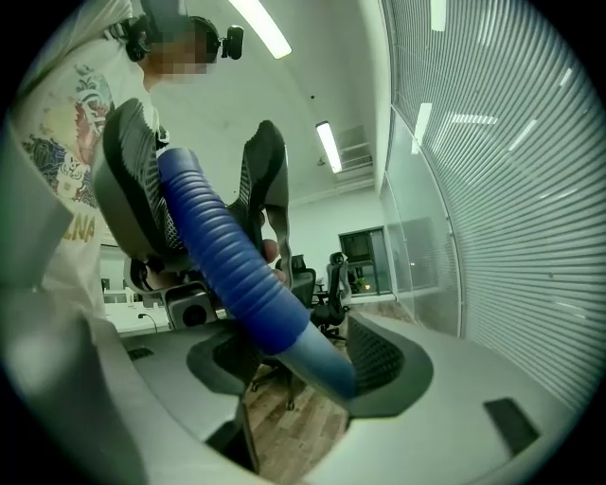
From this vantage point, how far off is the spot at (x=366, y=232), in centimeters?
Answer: Approx. 402.0 centimeters.
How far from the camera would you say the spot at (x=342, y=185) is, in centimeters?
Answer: Approx. 381.1 centimeters.
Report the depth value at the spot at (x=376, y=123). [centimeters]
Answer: Approx. 173.5 centimeters.
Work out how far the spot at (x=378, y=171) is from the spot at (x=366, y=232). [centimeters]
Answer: Approx. 179.4 centimeters.
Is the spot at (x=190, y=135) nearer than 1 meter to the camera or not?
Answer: No.
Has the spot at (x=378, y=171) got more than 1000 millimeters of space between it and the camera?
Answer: Yes.
